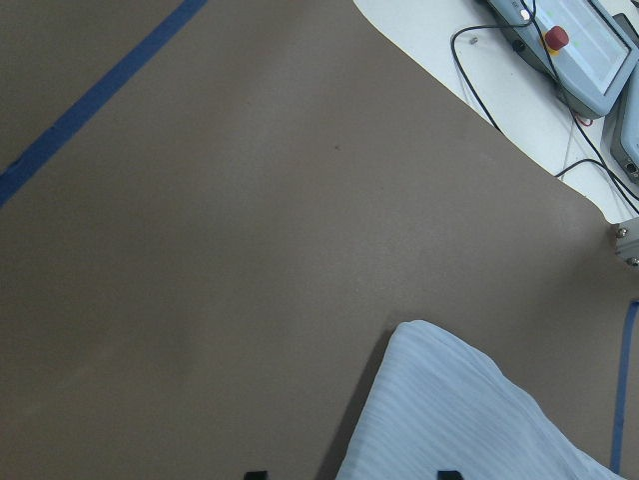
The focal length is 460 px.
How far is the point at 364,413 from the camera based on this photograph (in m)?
0.244

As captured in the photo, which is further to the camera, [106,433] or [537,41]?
[537,41]

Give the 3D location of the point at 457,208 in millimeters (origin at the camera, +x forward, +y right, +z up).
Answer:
(326, 97, 24)

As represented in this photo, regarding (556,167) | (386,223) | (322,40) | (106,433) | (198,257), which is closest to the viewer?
(106,433)

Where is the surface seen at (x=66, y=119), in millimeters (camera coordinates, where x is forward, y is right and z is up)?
(224, -122, 59)

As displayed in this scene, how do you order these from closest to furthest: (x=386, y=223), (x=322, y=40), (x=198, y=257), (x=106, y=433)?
(x=106, y=433) < (x=198, y=257) < (x=386, y=223) < (x=322, y=40)

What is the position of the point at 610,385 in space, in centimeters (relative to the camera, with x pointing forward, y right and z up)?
(33.8, 21.2, -10.4)

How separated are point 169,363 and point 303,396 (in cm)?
6.8

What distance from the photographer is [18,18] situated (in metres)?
0.229

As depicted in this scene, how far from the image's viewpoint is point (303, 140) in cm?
28.4

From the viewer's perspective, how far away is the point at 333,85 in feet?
1.019

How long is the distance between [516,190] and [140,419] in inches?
12.04

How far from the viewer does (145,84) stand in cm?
24.8

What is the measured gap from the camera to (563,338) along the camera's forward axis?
1.085 ft

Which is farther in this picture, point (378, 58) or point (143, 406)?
point (378, 58)

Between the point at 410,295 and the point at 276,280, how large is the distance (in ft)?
0.288

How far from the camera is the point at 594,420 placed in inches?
12.55

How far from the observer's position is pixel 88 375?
0.193 metres

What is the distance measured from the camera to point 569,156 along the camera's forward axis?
599 millimetres

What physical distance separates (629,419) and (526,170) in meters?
0.200

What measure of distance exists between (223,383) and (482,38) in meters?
0.560

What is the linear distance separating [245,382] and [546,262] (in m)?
0.248

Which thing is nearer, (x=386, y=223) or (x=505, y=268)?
(x=386, y=223)
